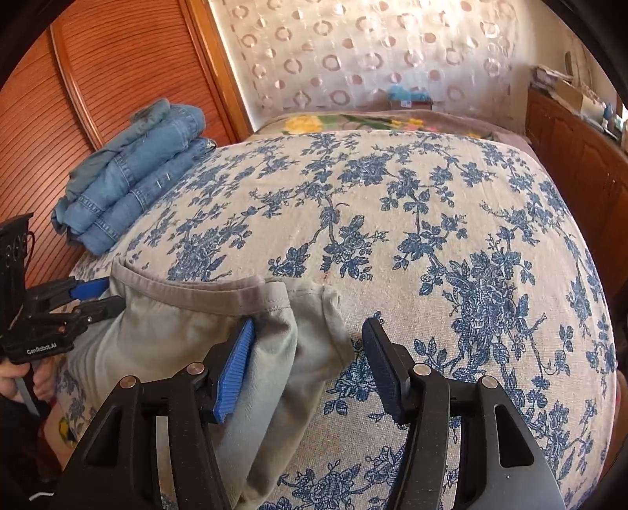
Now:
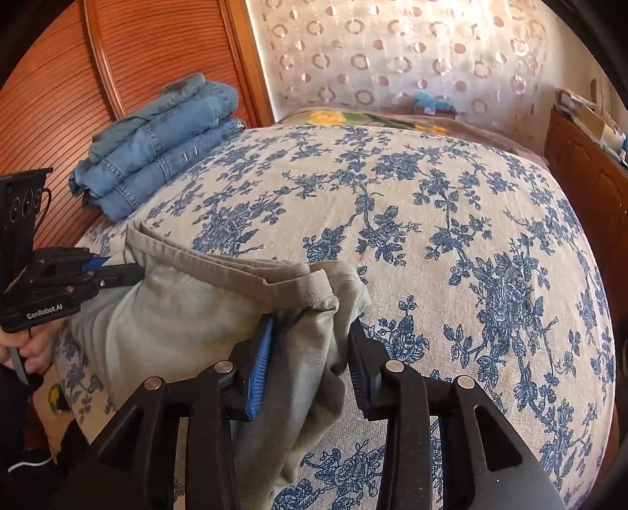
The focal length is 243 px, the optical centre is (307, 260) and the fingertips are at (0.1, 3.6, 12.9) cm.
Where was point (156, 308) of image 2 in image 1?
[137, 337]
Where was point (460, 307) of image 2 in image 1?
[432, 318]
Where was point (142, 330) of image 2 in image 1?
[127, 358]
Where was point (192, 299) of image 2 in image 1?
[165, 324]
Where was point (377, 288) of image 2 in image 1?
[342, 307]
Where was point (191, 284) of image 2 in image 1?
[162, 310]
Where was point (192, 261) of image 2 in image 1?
[163, 289]
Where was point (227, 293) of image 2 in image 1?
[193, 314]
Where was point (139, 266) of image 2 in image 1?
[121, 297]
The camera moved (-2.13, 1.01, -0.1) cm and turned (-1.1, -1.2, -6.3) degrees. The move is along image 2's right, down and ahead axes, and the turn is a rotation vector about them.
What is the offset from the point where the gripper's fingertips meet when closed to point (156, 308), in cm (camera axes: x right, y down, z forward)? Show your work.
In image 1: (137, 337)
Lens distortion: too large to triangulate
Depth ≈ 14.5 cm
Right of the camera ≈ -10.7 cm
Down from the camera ≈ 3.5 cm
Offset = (right, down, depth) - fingertips = (-10.7, 3.5, 14.5) - (0.1, 3.6, 12.9) = (-10.8, -0.1, 1.6) cm
Would the fingertips close on that exact spot? no
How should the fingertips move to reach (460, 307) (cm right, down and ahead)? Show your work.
In image 1: (432, 318)
Lens distortion: too large to triangulate
Depth ≈ 12.0 cm
Right of the camera ≈ 9.0 cm
Down from the camera ≈ 2.8 cm
Offset = (right, down, depth) - fingertips = (9.0, 2.8, 12.0) - (0.1, 3.6, 12.9) = (8.9, -0.8, -0.9) cm
Would the fingertips close on that exact spot? no
